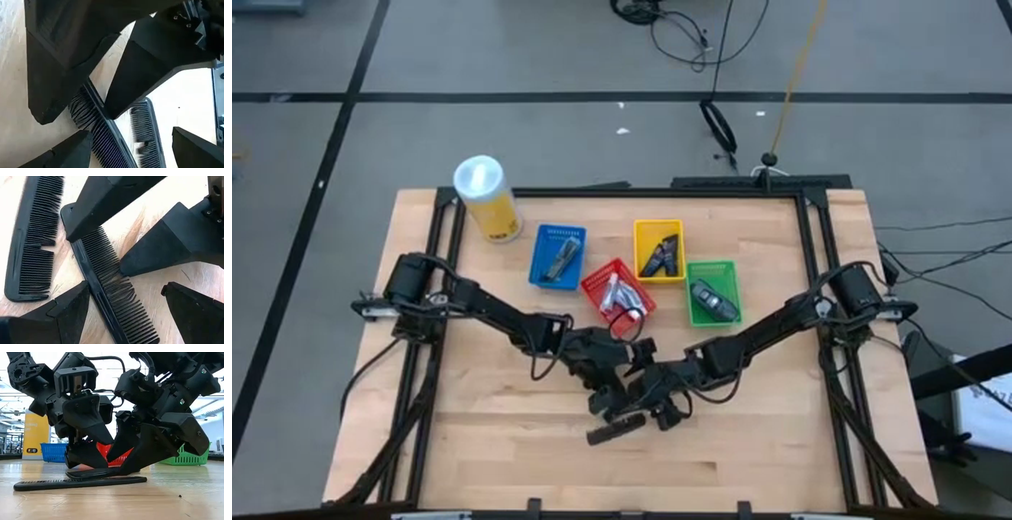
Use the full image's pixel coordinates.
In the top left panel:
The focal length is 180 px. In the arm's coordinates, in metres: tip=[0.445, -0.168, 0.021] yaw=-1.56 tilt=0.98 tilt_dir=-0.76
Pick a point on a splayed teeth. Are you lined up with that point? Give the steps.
Splayed teeth: at (76, 108)
Spot straight below the gripper: (122, 134)
Gap right in the picture ≈ -0.030 m
Gap up in the picture ≈ 0.012 m
Picture right, in the arm's axes = (cos(yaw), sin(yaw)) = (cos(-1.56), sin(-1.56)) = (0.011, -1.000)
Picture up, in the arm's axes = (-sin(yaw), cos(yaw)) = (1.000, 0.011)
Move = gap right × picture right + gap up × picture up = -0.030 × (0.011, -1.000) + 0.012 × (1.000, 0.011) = (0.012, 0.030) m
Goal = tip + move = (0.445, -0.168) + (0.012, 0.030) = (0.457, -0.138) m
Distance to move = √(0.012² + 0.030²) = 0.032 m
Lined up (within 0.02 m)? 0.032 ≥ 0.02, so no
